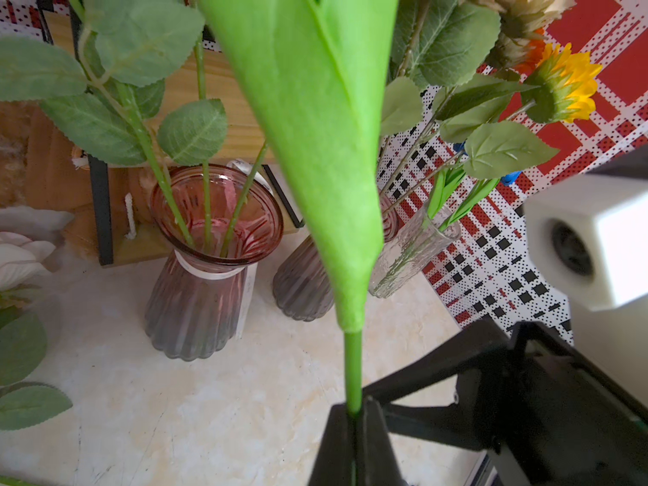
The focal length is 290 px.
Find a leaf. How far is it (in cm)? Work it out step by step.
Location: (10, 68)
Opposite edges: (11, 36), (11, 100)
Span in pixels = 100 - 36 = 64 px
Physical span: about 3.0 cm
Depth = focal length * physical span / span in pixels = 290 * 3.0 / 64 = 13.6 cm
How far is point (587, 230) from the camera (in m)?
0.078
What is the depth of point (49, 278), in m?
0.328
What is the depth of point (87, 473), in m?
0.268
